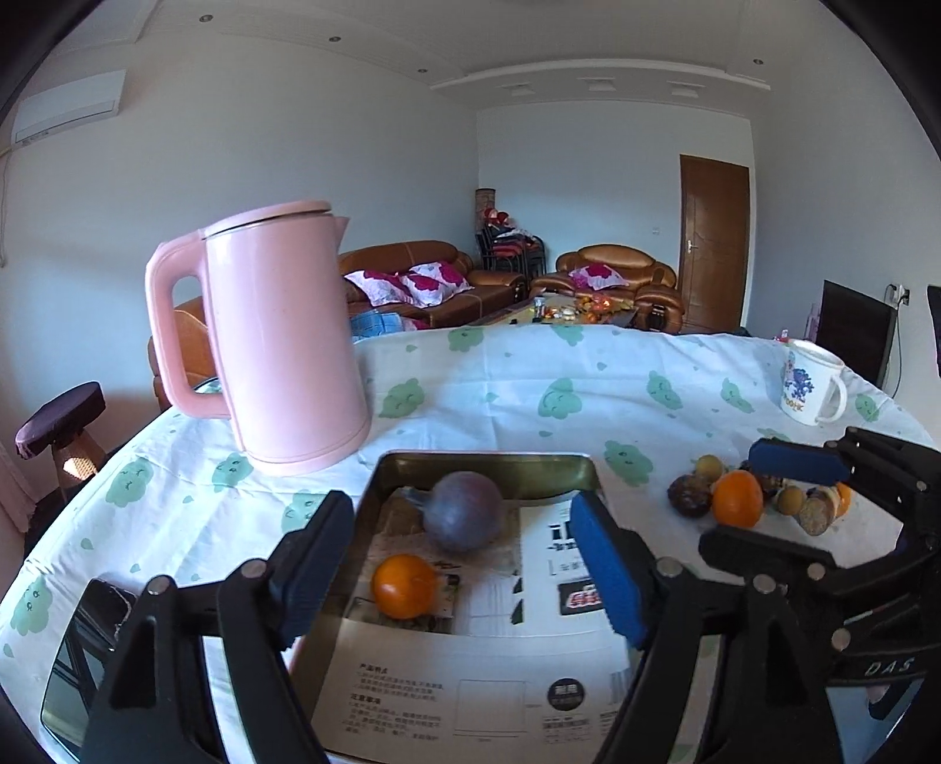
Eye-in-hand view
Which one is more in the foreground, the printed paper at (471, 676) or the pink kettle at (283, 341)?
The printed paper, by the look of it.
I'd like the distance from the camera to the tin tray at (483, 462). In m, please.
0.243m from the camera.
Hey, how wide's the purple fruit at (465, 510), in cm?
About 4.9cm.
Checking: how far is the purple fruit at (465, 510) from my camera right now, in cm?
I'd say 18.8cm.
